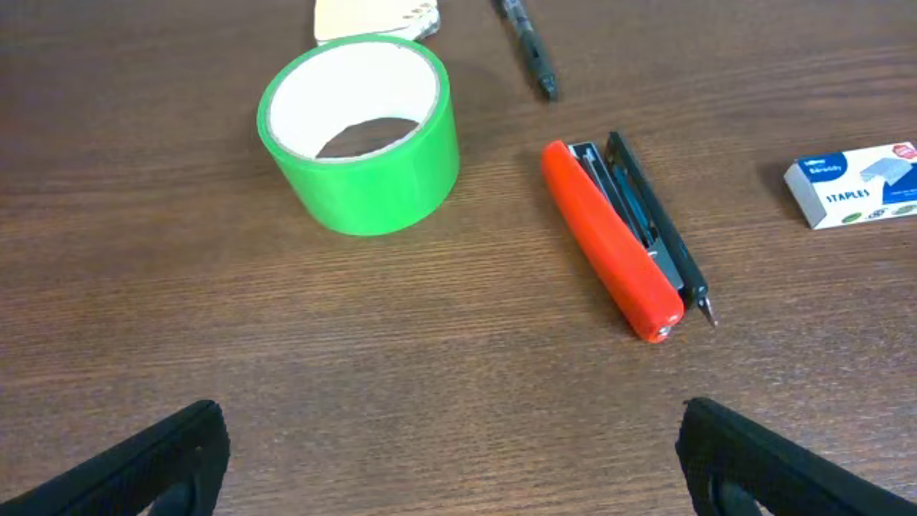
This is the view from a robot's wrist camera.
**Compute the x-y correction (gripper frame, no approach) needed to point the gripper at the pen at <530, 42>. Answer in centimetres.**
Right by 4.3 centimetres and up by 6.7 centimetres

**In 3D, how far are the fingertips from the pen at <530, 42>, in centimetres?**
25.6 centimetres

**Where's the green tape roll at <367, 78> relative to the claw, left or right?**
Left

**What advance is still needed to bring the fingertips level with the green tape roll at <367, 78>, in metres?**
0.193 metres

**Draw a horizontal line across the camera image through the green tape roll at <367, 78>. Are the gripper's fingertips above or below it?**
Below

